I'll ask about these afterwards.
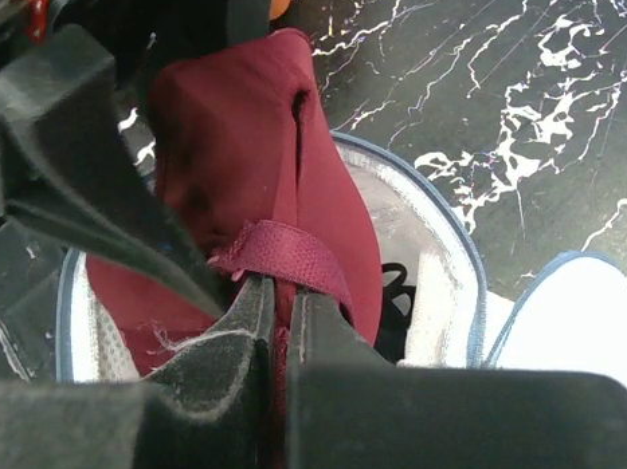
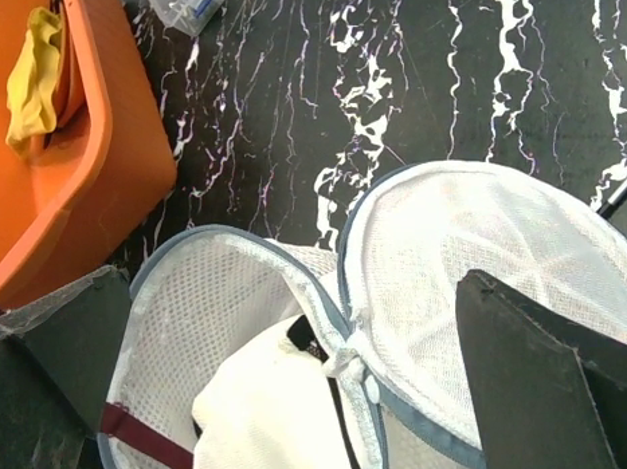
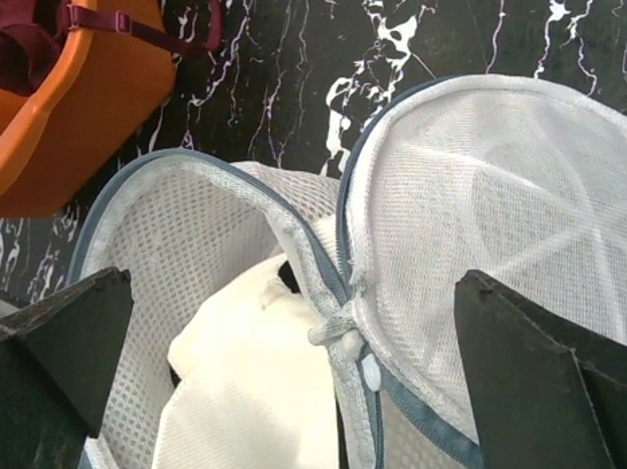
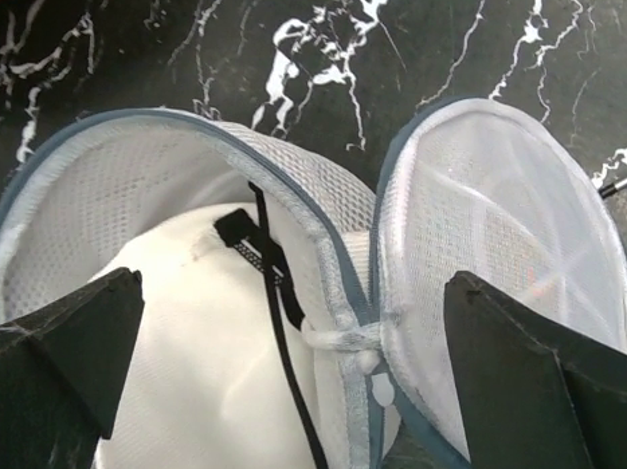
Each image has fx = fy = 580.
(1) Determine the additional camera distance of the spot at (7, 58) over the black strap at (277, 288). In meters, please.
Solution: 0.117
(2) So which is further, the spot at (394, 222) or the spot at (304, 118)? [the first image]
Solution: spot at (394, 222)
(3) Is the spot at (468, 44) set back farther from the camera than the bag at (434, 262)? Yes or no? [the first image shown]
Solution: yes
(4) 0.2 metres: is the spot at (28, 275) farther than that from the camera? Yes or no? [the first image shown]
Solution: yes
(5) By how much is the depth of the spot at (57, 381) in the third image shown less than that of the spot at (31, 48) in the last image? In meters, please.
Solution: 0.291
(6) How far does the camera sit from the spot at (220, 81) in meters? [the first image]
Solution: 0.142
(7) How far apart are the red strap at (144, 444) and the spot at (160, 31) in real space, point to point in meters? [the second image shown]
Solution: 0.457
